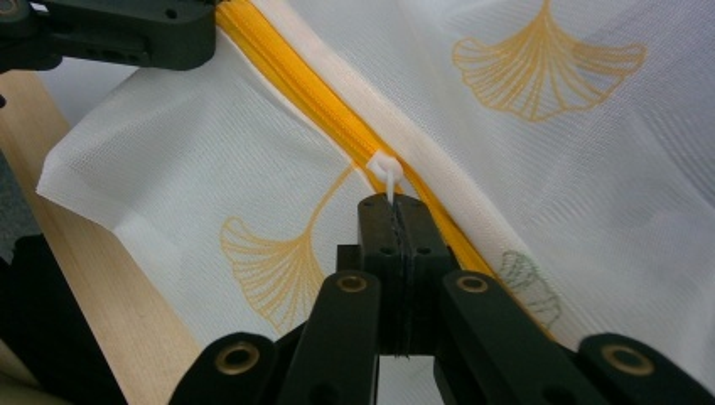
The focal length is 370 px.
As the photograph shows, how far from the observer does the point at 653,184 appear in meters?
0.136

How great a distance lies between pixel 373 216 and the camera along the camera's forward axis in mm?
92

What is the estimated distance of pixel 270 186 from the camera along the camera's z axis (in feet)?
0.424

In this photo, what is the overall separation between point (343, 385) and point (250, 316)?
3.78 inches

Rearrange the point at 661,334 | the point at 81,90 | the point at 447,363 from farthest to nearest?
1. the point at 81,90
2. the point at 661,334
3. the point at 447,363

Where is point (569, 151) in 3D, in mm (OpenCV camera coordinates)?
(84, -20, 144)

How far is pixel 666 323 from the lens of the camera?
4.72 inches

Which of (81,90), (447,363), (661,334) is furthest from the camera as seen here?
(81,90)

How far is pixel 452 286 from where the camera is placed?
0.068 meters

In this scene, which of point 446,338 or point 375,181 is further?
point 375,181

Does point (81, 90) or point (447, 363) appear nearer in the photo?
point (447, 363)

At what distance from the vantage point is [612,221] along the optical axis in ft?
0.443

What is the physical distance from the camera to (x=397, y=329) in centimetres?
7.6

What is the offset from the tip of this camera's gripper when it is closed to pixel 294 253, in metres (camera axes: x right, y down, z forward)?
(-0.031, 0.012, 0.021)

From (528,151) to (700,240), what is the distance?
0.065 metres

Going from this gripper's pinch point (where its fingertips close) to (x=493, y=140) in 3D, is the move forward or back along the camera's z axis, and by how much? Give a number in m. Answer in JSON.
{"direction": "forward", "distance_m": 0.036}

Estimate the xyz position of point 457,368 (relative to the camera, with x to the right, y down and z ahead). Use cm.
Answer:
(1.9, 3.0, 6.7)

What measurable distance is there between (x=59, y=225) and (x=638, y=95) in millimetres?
279

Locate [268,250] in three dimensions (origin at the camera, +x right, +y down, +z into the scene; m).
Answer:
(-0.032, 0.018, 0.136)

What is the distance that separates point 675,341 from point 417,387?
8.1 cm

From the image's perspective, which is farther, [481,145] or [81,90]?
[81,90]

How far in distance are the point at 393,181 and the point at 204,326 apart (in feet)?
0.287

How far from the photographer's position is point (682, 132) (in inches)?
5.51

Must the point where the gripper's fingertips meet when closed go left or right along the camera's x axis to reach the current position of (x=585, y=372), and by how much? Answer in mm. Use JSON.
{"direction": "right", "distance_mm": 25}

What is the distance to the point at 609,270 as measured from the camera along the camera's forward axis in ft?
0.429

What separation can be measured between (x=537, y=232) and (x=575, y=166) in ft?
0.100

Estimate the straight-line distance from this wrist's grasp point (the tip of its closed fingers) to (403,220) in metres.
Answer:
0.023
